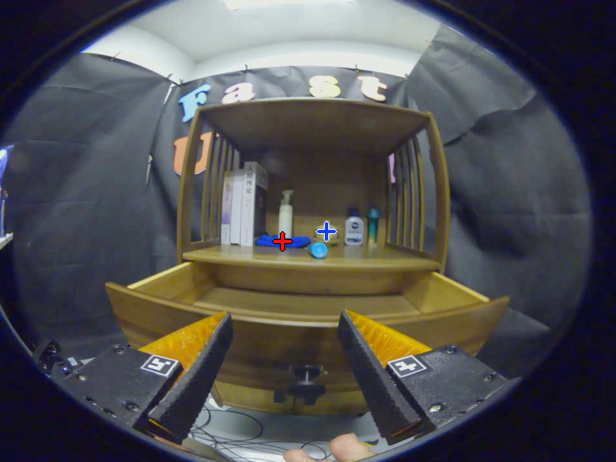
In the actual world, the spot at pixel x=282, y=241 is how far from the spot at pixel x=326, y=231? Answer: ~14.3 cm
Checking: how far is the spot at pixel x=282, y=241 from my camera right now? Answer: ~58.2 cm
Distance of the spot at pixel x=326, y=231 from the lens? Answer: ~63.4 cm
